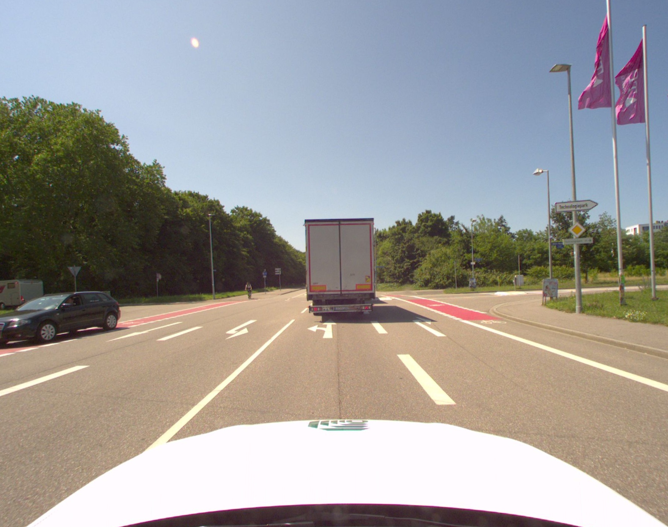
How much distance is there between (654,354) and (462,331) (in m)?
4.24

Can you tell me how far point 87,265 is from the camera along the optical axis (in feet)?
129

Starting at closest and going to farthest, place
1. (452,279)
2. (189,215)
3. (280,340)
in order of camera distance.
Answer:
1. (280,340)
2. (452,279)
3. (189,215)

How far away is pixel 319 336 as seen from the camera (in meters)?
10.1

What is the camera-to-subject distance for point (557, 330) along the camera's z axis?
1020cm

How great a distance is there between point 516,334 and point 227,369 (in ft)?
24.4

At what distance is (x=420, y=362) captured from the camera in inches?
261

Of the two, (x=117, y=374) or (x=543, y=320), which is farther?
(x=543, y=320)

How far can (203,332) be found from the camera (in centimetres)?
1118

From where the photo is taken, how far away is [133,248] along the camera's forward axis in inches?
1910

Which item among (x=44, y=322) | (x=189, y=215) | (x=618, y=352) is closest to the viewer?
(x=618, y=352)

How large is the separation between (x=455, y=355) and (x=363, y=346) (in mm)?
2111

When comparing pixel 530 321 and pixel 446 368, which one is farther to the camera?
pixel 530 321

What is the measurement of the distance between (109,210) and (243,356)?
49.7 m

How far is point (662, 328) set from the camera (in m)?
9.03

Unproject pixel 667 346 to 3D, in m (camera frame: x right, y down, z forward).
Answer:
(6.60, 1.62, 7.23)

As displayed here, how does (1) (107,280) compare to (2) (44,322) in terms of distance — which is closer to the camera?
(2) (44,322)

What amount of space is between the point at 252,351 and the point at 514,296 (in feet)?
68.7

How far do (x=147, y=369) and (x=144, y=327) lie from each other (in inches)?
308

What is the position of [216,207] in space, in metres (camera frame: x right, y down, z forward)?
(-19.20, -8.94, 60.63)

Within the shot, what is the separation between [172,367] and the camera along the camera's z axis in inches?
256

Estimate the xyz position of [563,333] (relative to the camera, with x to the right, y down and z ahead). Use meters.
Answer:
(6.02, 1.84, 9.62)

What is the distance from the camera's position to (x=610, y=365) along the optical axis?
617 cm
